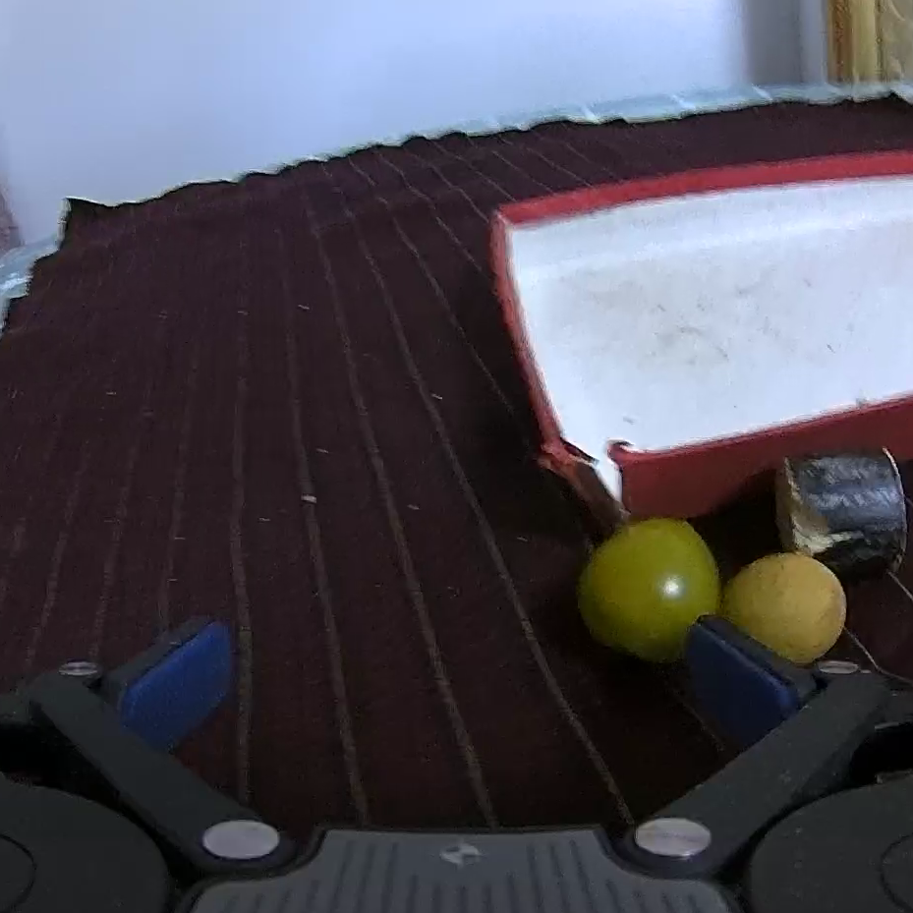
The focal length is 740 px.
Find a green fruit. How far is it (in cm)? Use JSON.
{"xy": [649, 580], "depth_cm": 16.0}
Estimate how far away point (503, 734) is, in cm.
15.9
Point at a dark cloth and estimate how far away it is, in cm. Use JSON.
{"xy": [256, 407], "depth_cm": 29.9}
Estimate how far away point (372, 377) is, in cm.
30.0
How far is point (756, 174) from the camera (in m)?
0.332
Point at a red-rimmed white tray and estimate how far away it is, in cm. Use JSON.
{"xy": [703, 326], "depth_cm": 28.6}
